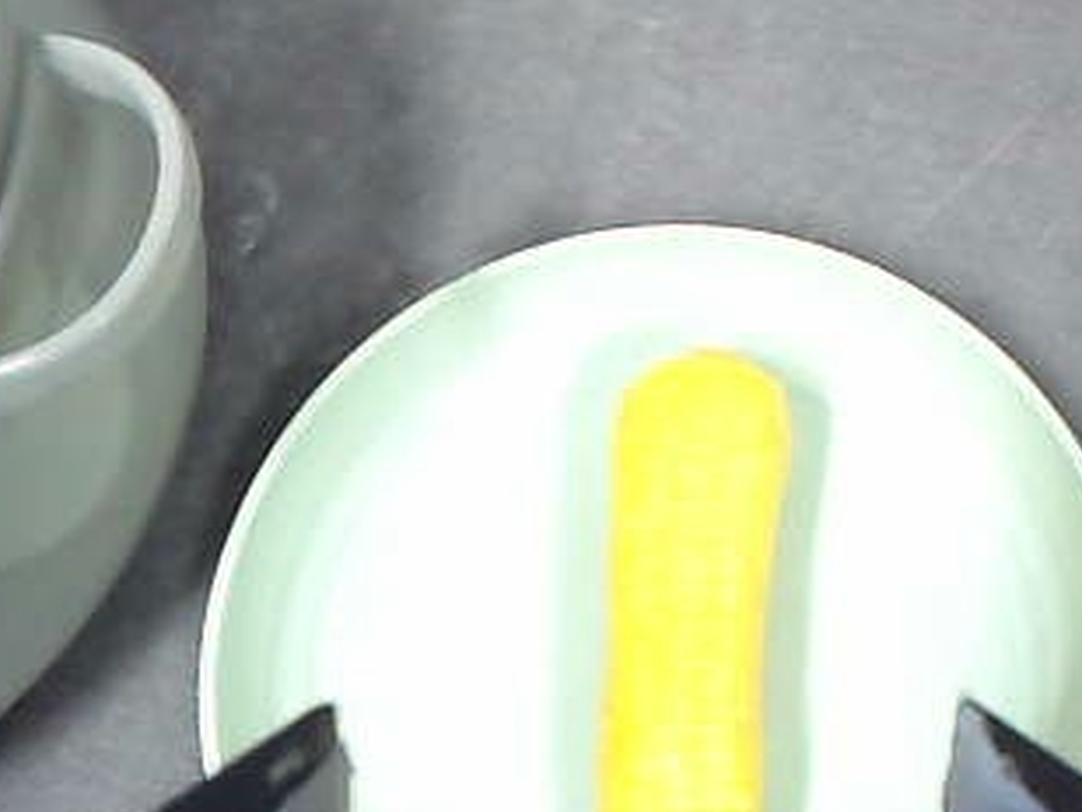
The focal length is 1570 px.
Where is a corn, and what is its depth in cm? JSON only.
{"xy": [705, 411], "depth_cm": 33.6}
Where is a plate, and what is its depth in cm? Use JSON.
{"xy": [418, 547], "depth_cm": 36.7}
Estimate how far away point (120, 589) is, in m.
0.374
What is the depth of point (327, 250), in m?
0.403
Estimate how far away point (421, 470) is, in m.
0.371
